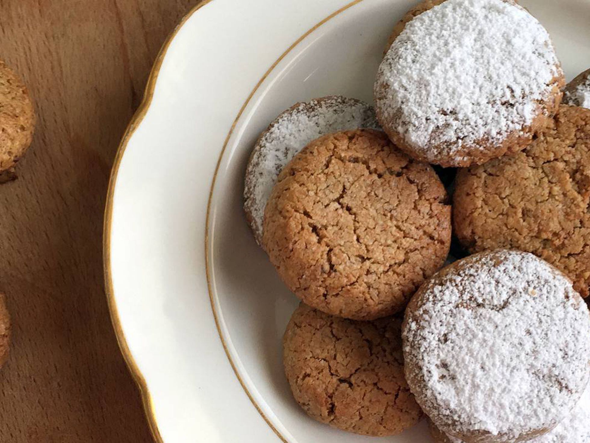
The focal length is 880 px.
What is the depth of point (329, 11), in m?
0.267
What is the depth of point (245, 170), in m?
0.270
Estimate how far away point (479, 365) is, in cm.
23.2
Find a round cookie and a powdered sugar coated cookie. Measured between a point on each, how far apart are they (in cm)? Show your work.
Round cookie: pixel (356, 225), depth ≈ 24.2 cm
Powdered sugar coated cookie: pixel (293, 143), depth ≈ 26.0 cm
Offset across the image ≈ 3.0 cm
Depth offset = 26.0 - 24.2 = 1.8 cm
Straight-line distance = √(offset across the image² + depth offset²) = √(3.0² + 1.8²) = 3.5 cm
